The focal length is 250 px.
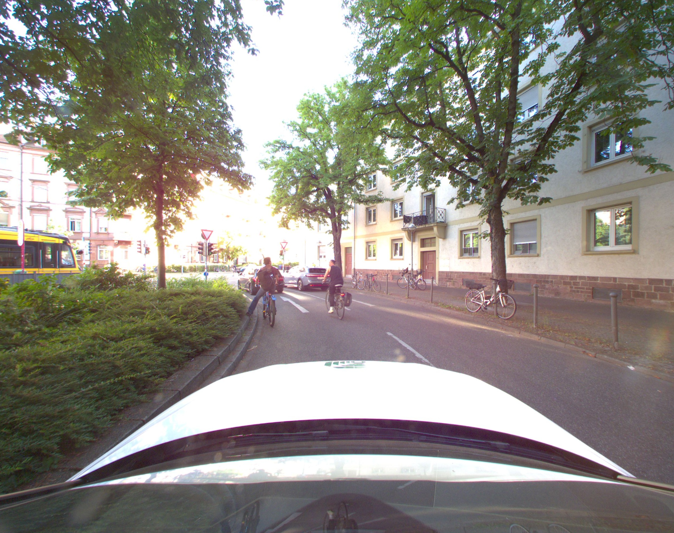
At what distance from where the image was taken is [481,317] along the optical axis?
712 cm

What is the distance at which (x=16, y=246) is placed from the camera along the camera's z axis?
14.4m

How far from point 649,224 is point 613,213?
3.83 feet

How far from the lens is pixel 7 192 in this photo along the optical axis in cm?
3436

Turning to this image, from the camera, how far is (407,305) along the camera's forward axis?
388 inches

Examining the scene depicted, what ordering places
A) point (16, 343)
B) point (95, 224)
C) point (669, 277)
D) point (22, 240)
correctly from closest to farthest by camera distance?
point (16, 343), point (669, 277), point (22, 240), point (95, 224)

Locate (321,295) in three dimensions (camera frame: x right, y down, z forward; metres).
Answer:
(-1.00, 1.52, 12.61)

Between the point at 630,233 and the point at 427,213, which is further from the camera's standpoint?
the point at 427,213

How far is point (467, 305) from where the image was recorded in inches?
338

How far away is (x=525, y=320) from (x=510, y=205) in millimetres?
7712

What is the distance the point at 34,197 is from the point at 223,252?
2425 centimetres

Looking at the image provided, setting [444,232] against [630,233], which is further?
[444,232]

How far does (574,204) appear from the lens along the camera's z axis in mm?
9732

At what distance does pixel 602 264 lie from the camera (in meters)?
8.84

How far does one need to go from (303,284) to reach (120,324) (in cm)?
1155

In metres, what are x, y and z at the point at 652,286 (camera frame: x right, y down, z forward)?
(9.38, 0.63, 7.61)

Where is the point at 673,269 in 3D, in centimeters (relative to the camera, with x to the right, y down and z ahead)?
(951, 13, 723)

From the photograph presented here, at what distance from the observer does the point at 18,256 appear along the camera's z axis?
15.9 m

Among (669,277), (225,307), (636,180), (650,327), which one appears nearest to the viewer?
(225,307)

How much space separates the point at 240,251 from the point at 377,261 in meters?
36.5

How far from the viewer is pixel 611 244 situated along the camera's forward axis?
28.7ft

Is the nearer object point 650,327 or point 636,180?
point 650,327

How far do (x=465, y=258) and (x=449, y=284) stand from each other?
6.24 ft
